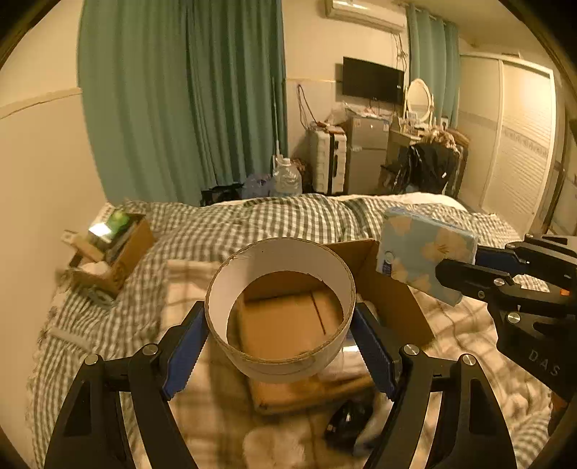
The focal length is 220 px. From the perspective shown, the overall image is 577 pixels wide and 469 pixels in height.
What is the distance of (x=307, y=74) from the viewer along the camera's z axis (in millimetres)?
1698

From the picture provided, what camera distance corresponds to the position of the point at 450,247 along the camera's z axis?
107 mm

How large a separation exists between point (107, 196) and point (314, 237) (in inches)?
32.97

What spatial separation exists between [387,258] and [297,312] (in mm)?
219

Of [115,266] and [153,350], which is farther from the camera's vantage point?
[115,266]

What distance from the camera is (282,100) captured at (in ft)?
6.104

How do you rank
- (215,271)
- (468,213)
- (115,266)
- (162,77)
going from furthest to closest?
(162,77), (468,213), (115,266), (215,271)

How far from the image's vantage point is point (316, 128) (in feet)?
6.093

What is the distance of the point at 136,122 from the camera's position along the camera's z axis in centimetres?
84.9

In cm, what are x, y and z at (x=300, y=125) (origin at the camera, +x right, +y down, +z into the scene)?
(20.9, -123.9, 202.5)

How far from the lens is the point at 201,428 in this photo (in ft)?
0.545

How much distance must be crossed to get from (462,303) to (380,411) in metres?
0.253

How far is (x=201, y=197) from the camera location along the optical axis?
2.132 meters

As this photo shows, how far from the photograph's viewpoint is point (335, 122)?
186.3 centimetres

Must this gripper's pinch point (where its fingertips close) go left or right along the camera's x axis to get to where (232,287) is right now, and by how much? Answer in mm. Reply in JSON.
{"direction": "left", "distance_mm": 29}

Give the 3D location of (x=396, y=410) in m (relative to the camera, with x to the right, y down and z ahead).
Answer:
(0.035, 0.049, 0.046)

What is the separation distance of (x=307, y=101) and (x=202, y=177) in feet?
4.420

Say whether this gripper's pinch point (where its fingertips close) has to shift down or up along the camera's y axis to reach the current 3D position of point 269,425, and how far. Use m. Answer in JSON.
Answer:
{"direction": "down", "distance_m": 0.188}

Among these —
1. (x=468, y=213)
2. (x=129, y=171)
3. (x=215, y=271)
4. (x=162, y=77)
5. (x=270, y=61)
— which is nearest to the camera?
(x=215, y=271)

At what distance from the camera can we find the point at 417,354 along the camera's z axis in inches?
2.63

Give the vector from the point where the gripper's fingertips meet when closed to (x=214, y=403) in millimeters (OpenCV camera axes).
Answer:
(-71, 138, 61)

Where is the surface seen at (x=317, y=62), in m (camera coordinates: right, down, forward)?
(0.373, -1.816, 1.614)

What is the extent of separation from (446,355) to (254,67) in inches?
96.30

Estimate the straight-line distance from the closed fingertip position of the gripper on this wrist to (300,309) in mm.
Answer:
228

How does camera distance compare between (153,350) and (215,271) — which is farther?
(215,271)

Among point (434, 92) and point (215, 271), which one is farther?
point (434, 92)

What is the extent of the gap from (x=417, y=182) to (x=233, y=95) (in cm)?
182.5
